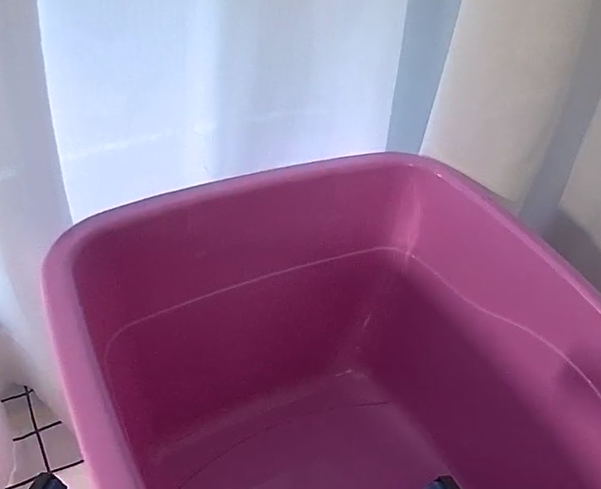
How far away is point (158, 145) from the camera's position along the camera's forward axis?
29.3 centimetres

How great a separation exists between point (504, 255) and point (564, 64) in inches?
4.83

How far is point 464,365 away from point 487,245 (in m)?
0.086

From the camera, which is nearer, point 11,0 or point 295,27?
point 11,0

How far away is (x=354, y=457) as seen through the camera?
13.67 inches

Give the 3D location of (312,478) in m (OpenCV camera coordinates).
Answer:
(0.011, 0.163, 0.329)

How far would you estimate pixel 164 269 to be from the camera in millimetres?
257

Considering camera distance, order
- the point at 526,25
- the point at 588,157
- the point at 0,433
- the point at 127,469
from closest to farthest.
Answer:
the point at 127,469 < the point at 526,25 < the point at 0,433 < the point at 588,157

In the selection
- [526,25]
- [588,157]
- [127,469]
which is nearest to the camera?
[127,469]

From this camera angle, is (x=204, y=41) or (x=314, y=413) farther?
(x=314, y=413)

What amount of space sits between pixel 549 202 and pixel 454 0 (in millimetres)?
167

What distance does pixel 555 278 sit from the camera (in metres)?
0.259

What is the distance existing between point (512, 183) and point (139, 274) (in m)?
0.234

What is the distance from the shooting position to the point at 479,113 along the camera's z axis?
291mm

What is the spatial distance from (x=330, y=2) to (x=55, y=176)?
0.521 feet

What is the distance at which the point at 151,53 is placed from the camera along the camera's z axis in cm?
25.5

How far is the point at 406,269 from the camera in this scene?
0.350 m

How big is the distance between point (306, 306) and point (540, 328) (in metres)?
0.153

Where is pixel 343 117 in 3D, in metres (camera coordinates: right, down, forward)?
(0.026, -0.076, 0.297)

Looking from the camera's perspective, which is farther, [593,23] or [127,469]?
[593,23]

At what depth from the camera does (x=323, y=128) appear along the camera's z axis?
11.68 inches

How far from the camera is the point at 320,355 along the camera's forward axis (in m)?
0.380

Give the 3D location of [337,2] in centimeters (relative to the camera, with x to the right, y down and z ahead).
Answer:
(2.1, -12.6, 24.2)
